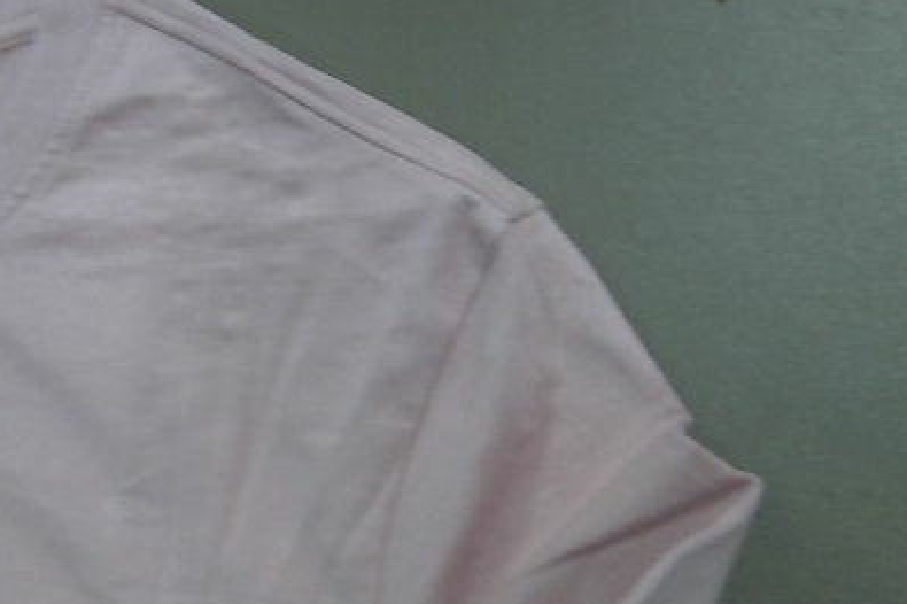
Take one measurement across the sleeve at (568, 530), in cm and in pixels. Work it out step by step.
Physical size ≈ 7.4 cm
Edge pixels: (407, 466), (718, 590)
Size in the image = √((718 - 407)² + (590 - 466)²) = 335 px
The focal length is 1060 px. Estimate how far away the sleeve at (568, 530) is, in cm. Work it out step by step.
Distance from the camera = focal length · physical size / size in the image = 1060 · 7.4 / 335 = 23.4 cm
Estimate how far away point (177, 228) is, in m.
0.275
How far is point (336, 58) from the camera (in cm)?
28.3
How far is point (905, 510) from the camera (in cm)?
23.7
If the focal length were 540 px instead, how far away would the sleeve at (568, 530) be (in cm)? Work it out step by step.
Distance from the camera = focal length · physical size / size in the image = 540 · 7.4 / 335 = 11.9 cm
